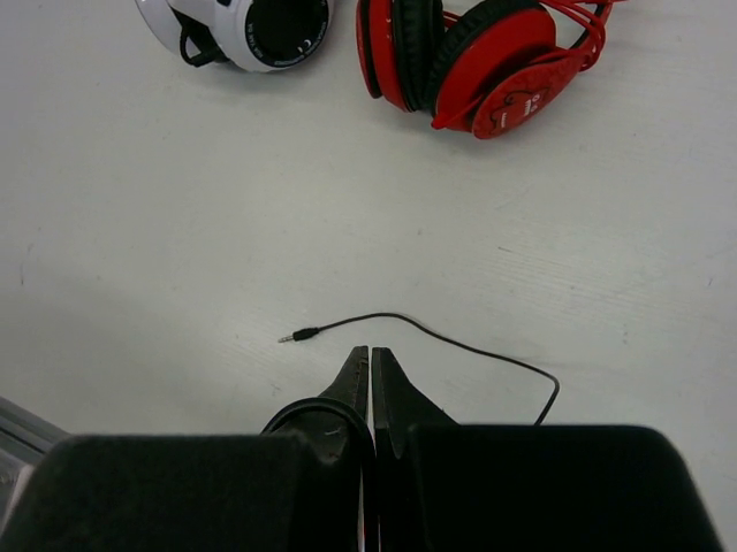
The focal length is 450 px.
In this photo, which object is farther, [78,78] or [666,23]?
[78,78]

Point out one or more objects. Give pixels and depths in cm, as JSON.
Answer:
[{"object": "plug", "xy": [302, 334], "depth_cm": 35.5}]

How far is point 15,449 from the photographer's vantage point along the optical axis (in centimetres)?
42.8

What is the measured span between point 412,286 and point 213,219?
183mm

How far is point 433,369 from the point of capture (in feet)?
1.071

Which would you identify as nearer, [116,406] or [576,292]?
[576,292]

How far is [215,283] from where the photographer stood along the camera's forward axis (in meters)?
0.381

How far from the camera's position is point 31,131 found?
45.2 cm

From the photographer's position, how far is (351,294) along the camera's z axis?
13.67 inches

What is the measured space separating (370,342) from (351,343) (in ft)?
0.048

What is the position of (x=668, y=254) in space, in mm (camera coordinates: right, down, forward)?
(189, -16, 289)

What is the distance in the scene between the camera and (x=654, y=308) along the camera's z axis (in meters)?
0.289

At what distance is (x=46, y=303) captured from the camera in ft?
1.419

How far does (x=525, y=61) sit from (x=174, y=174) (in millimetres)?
302

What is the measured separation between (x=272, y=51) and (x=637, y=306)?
30.9 centimetres

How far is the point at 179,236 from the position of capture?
395 mm

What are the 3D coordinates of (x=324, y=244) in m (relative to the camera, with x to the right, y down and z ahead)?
(-0.039, -0.027, 0.356)

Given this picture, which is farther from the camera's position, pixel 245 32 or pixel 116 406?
pixel 116 406
